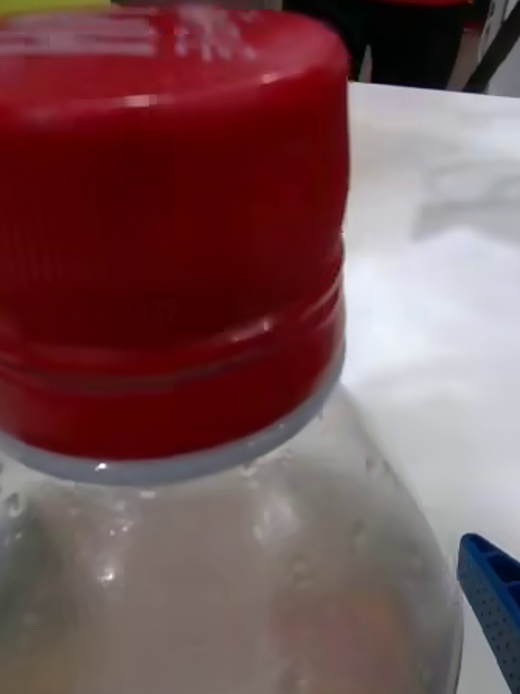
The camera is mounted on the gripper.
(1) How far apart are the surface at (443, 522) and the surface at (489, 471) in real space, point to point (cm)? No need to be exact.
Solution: Approx. 4 cm
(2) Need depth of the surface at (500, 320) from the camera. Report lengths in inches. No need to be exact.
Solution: Approx. 15 in
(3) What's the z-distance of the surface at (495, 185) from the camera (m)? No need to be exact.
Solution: Approx. 0.55 m
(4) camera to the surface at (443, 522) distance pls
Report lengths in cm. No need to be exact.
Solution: Approx. 26 cm
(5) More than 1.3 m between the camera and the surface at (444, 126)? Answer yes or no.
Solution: No
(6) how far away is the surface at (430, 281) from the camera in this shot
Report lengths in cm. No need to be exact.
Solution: Approx. 42 cm
